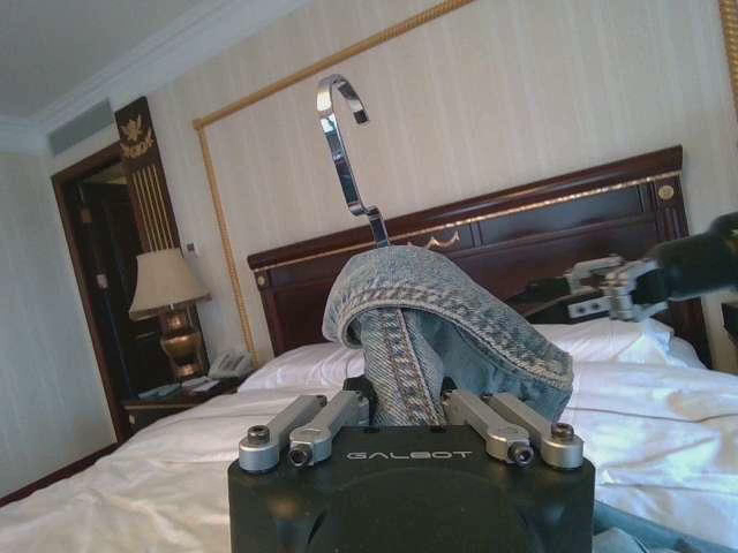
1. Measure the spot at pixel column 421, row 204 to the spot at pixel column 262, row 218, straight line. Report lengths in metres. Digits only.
0.90
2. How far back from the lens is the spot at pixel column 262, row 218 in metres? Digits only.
2.43
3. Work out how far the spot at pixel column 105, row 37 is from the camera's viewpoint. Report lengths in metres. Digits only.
2.45
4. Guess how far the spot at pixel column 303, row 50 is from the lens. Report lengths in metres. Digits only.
2.15
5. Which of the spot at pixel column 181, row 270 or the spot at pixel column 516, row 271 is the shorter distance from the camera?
spot at pixel column 516, row 271
